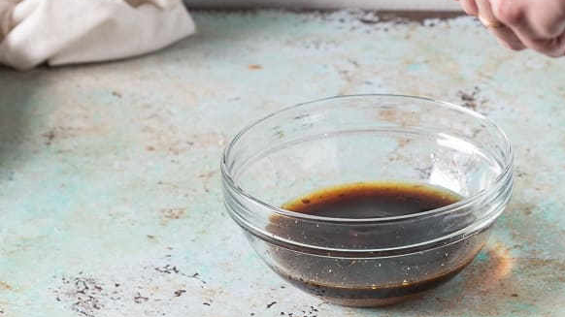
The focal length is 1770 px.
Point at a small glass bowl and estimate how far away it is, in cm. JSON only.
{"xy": [373, 162], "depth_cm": 112.2}
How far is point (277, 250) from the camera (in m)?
0.967
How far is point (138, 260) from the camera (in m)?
1.039
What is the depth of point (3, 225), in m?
1.074
